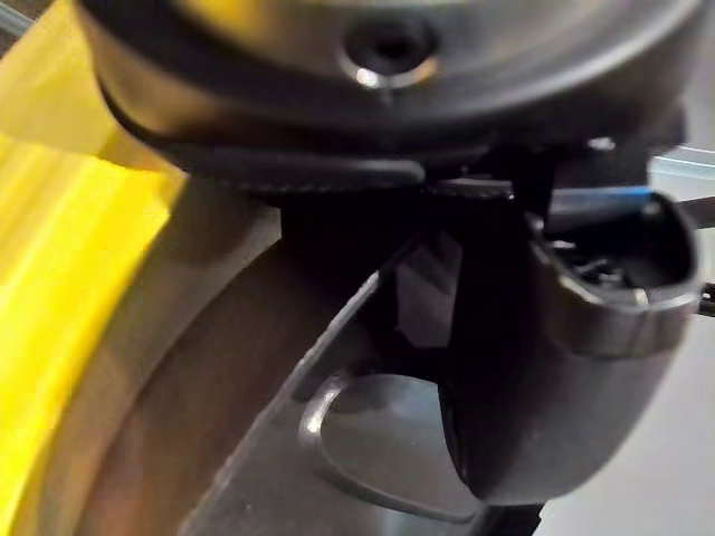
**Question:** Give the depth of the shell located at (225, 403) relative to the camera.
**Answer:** Roughly 5.9 centimeters from the viewpoint.

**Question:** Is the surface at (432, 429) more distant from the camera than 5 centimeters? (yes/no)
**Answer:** Yes

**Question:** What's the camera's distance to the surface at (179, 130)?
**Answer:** It's 5.0 centimeters away.

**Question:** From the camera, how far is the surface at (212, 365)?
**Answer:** I'd estimate 6.3 centimeters.

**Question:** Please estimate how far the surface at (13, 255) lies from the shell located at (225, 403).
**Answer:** Around 3.9 centimeters, point to point.

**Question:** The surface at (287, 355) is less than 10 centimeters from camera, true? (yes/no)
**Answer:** Yes

